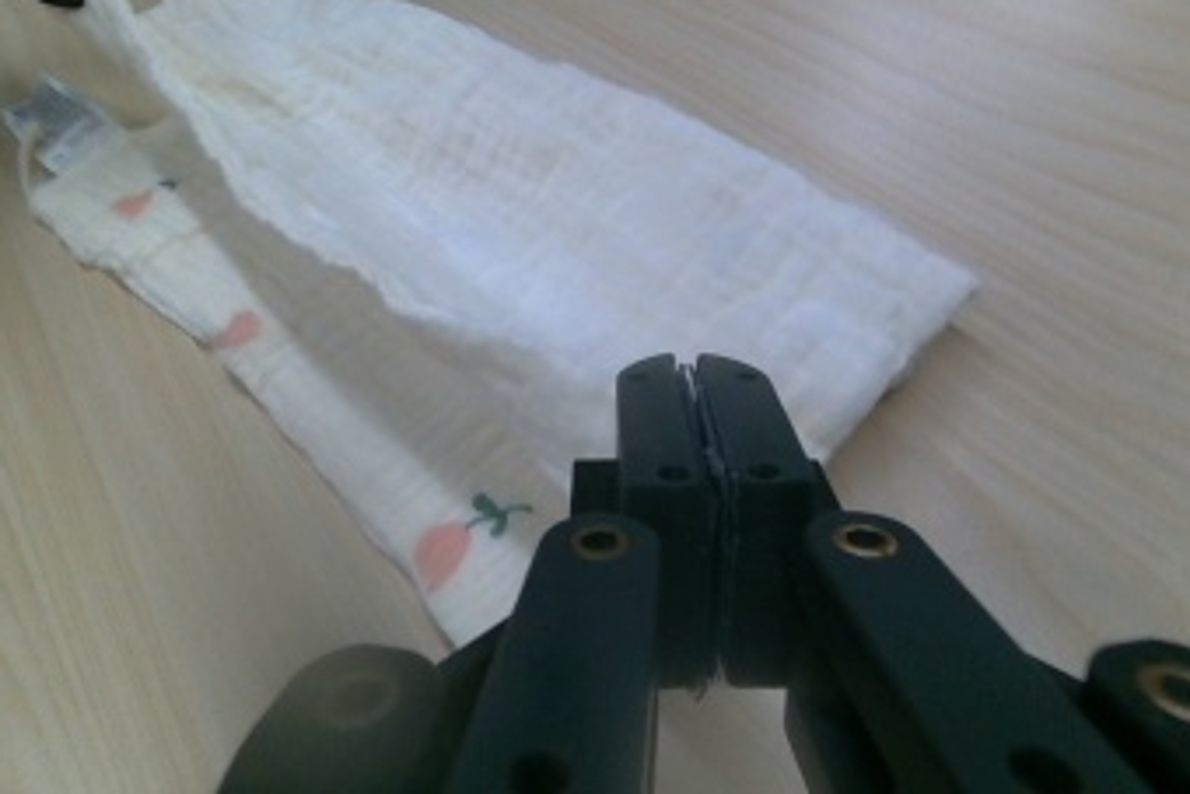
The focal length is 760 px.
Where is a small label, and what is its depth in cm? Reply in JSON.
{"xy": [71, 120], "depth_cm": 30.5}
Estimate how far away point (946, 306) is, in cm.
16.2
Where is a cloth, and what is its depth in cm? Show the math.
Position in the image: (509, 232)
Opposite edges: (336, 490), (560, 67)
Apparent size = √((560 − 336)² + (490 − 67)²) = 479 px
Real size ≈ 12.7 cm
Depth = focal length × real size / apparent size = 760 × 12.7 / 479 = 20.2 cm
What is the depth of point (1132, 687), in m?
0.06
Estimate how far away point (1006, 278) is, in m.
0.19
